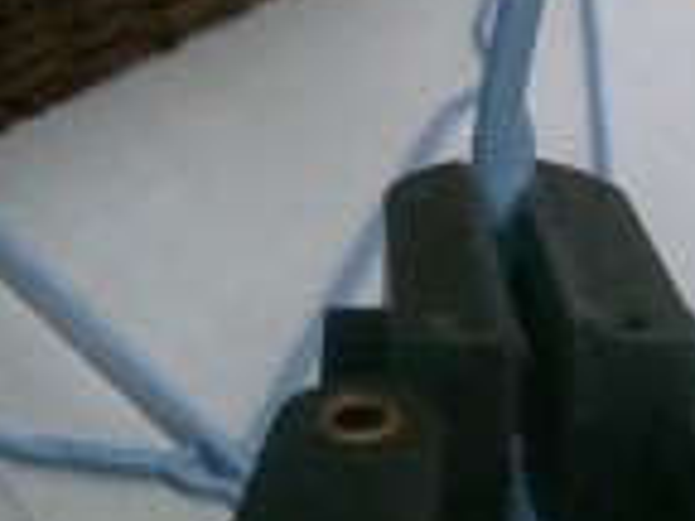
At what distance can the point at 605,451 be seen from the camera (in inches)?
3.12

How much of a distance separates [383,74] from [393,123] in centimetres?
1.9

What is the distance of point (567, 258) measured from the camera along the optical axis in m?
0.091

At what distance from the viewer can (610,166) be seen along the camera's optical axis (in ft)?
1.053

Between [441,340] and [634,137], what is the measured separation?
26.7cm

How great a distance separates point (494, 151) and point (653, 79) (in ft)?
0.806

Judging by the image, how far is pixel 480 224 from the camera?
0.325 ft

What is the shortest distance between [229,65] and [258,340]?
9.3 cm

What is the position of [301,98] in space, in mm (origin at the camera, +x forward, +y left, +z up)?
(320, 13, 50)

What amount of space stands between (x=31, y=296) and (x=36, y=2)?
7.6 centimetres

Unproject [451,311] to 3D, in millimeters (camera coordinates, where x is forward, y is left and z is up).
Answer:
(84, -8, -4)

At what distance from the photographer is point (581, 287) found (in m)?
0.086

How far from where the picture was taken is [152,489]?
0.258 metres

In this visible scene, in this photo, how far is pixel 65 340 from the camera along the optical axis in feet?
0.899

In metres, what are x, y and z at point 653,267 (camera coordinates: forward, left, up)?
(0.089, -0.026, -0.001)

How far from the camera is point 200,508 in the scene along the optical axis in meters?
0.257

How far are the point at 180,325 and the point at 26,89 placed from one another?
0.079 m

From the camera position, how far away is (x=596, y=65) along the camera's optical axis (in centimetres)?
33.9

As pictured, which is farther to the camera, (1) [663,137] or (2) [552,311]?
(1) [663,137]
